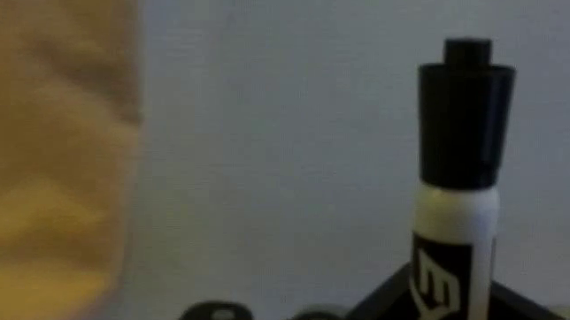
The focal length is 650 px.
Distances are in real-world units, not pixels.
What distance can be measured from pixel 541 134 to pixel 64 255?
147 millimetres

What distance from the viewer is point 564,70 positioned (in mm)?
191

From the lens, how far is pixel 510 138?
0.19 m

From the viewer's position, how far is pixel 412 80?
0.632 ft

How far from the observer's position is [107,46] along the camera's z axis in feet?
0.63

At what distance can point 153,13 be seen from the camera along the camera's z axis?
0.19 meters

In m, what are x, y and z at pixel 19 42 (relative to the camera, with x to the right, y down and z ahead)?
(-0.076, -0.033, 0.192)

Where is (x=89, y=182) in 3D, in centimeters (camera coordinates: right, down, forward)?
(-5.8, 0.7, 19.5)

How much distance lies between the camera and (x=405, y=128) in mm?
194

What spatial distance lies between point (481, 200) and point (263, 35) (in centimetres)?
9.5

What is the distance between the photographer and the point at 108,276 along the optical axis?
19.5 centimetres

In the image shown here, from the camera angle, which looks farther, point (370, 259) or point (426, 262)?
point (370, 259)

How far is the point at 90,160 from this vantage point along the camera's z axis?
19.4 cm

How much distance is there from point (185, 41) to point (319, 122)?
4.6 centimetres

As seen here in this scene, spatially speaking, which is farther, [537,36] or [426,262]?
[537,36]

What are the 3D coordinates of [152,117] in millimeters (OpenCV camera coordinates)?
(-39, -13, 195)

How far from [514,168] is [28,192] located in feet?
0.48

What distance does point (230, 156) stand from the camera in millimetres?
196

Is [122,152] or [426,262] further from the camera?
[122,152]
